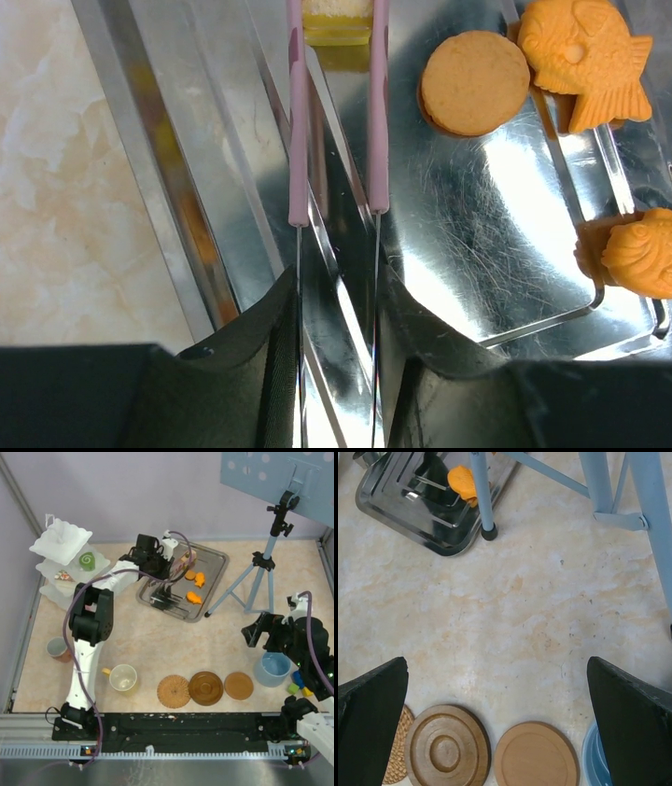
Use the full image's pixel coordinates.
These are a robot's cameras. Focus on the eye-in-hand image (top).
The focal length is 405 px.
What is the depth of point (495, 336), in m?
0.176
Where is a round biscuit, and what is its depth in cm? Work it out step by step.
Location: (474, 82)
Endpoints: (450, 133), (500, 34)
Apparent size = √((500 - 450)² + (133 - 34)²) = 111 px
Physical size ≈ 4.3 cm
Distance = focal length · physical size / apparent size = 405 · 4.3 / 111 = 15.7 cm
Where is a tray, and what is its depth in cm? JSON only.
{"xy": [488, 243], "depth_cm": 17.4}
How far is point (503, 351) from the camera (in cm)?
17.6
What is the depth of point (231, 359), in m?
0.068
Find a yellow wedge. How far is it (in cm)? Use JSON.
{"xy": [337, 26], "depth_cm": 15.0}
